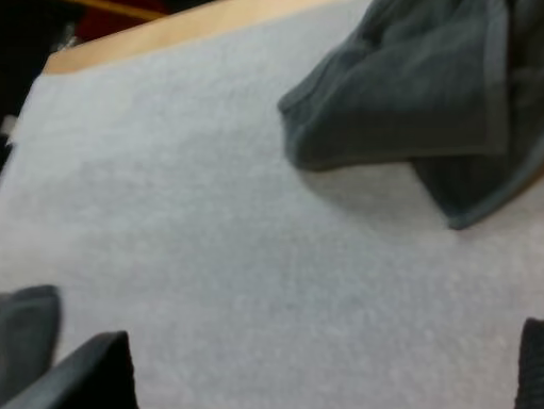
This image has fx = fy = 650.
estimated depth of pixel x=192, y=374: 52 cm
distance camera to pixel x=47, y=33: 114 cm
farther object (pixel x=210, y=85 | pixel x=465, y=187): pixel x=210, y=85
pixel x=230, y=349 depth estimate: 50 cm
